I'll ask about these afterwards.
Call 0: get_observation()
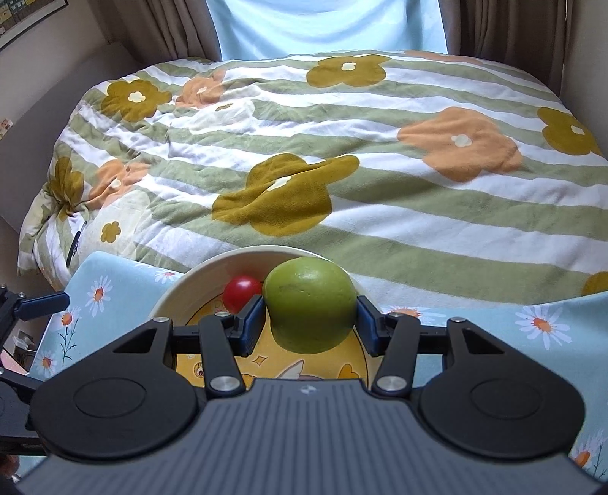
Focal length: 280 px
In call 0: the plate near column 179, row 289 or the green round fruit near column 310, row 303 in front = The green round fruit
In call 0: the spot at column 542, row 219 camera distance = 38.1 cm
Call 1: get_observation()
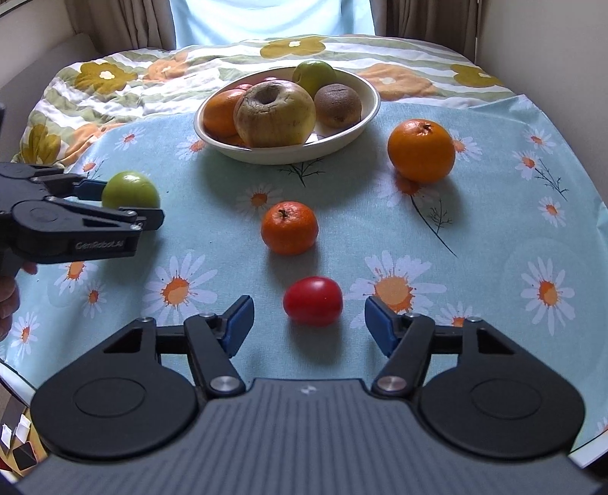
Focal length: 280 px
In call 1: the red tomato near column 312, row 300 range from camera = 15.6 cm
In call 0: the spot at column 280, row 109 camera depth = 75.0 cm
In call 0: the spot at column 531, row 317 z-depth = 18.4 cm
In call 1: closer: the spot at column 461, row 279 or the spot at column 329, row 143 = The spot at column 461, row 279
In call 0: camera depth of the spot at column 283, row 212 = 51.2 cm
